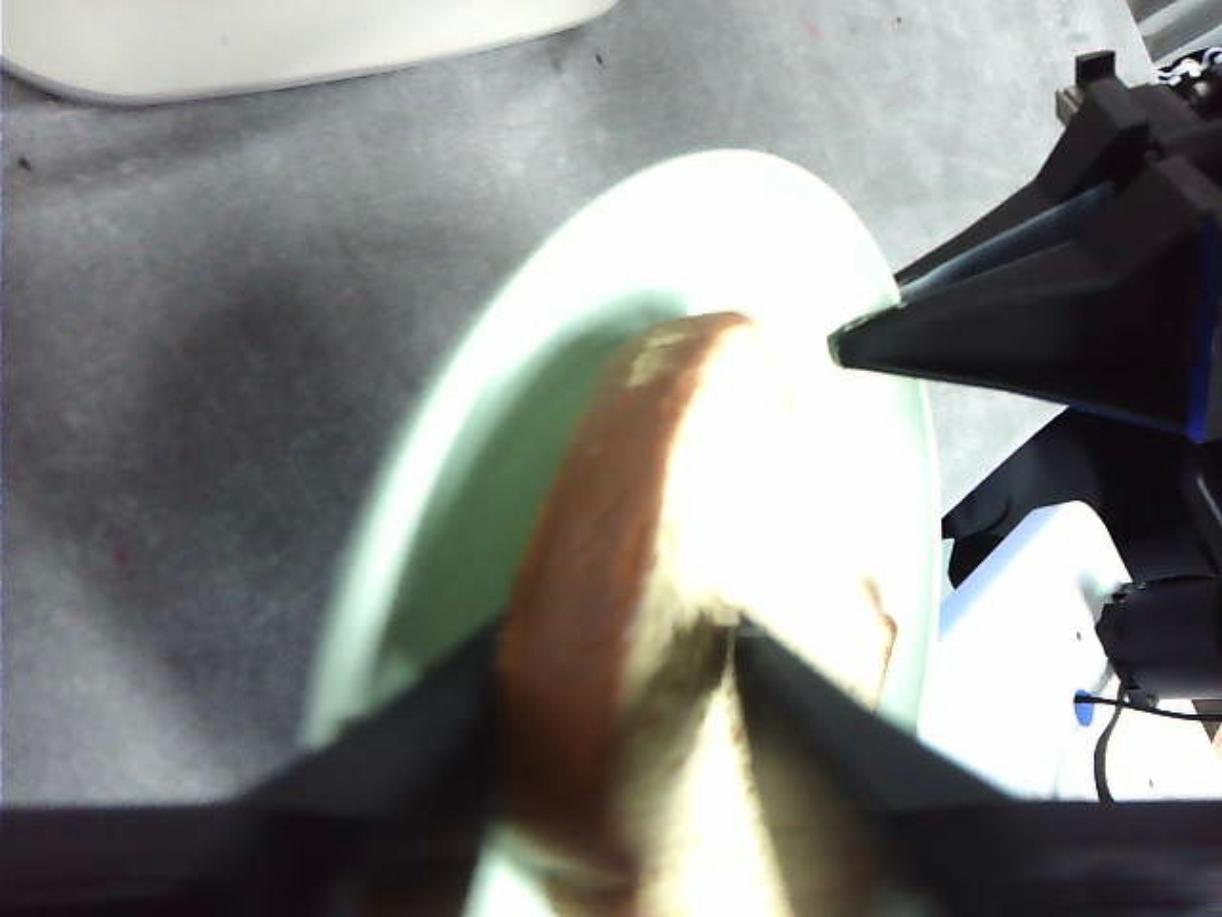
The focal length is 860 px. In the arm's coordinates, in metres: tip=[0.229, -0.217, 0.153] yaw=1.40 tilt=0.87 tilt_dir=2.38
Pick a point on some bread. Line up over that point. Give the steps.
Bread: at (680, 505)
Where the gripper would land: (624, 634)
Offset right in the picture: about -0.010 m (measured parallel to the ground, though from here the point appears right of the landing spot)
Offset up in the picture: about 0.012 m
Picture right, in the arm's axes = (cos(yaw), sin(yaw)) = (cos(1.40), sin(1.40)) = (0.170, 0.985)
Picture up, in the arm's axes = (-sin(yaw), cos(yaw)) = (-0.985, 0.170)
Move = offset right * picture right + offset up * picture up = -0.010 * (0.170, 0.985) + 0.012 * (-0.985, 0.170) = (-0.014, -0.008) m
Goal = tip + move = (0.229, -0.217) + (-0.014, -0.008) = (0.215, -0.225) m
Length of the move = sqrt((-0.014)^2 + (-0.008)^2) = 0.016 m
Lined up to begin with (within 0.02 m)? 0.016 < 0.02, so yes
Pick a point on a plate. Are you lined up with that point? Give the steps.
Plate: at (728, 230)
Where the gripper would land: (624, 634)
Offset right in the picture: about 0.023 m
Offset up in the picture: about 0.080 m
Picture right, in the arm's axes = (cos(yaw), sin(yaw)) = (cos(1.40), sin(1.40)) = (0.170, 0.985)
Picture up, in the arm's axes = (-sin(yaw), cos(yaw)) = (-0.985, 0.170)
Move = offset right * picture right + offset up * picture up = 0.023 * (0.170, 0.985) + 0.080 * (-0.985, 0.170) = (-0.075, 0.036) m
Goal = tip + move = (0.229, -0.217) + (-0.075, 0.036) = (0.154, -0.181) m
Length of the move = sqrt((-0.075)^2 + 0.036^2) = 0.083 m
Lined up (within 0.02 m)? 0.083 >= 0.02, so no
